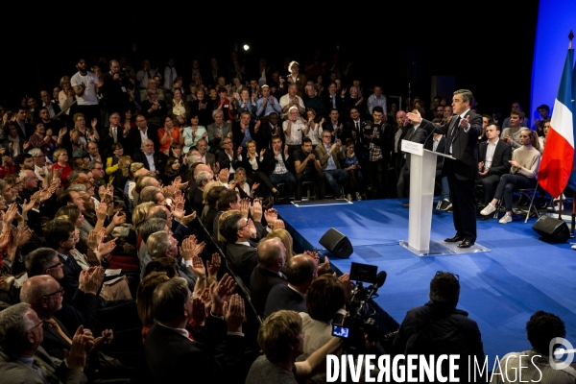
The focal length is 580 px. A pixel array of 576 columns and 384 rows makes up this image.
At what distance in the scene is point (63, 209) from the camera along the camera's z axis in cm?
498

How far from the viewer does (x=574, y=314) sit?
4.52 meters

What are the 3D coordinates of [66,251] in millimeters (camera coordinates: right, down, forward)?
(-1630, 435, 4289)

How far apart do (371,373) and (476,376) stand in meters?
0.69

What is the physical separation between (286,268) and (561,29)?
7.97 metres

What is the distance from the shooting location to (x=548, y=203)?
333 inches

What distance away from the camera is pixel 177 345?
2688 millimetres

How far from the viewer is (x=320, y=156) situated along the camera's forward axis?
32.3 ft

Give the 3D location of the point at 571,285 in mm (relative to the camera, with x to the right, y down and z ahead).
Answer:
(2501, 825, 5133)

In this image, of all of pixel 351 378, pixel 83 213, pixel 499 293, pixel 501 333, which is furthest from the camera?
pixel 83 213

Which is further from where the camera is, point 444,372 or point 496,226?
point 496,226

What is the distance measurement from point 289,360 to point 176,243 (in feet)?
5.93

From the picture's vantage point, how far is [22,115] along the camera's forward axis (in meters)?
9.55

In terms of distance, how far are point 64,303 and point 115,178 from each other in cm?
564

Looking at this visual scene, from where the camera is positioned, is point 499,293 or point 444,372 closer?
point 444,372

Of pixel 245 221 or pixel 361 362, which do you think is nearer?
pixel 361 362

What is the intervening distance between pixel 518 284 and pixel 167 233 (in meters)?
3.15

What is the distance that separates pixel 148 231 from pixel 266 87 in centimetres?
645

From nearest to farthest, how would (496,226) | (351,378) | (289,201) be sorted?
(351,378)
(496,226)
(289,201)

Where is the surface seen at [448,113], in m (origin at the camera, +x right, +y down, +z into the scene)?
(2.68, -1.30, 9.69)

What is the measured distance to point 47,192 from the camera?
6422 mm

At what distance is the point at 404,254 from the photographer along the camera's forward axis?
6027mm

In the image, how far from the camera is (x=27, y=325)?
2.69 meters
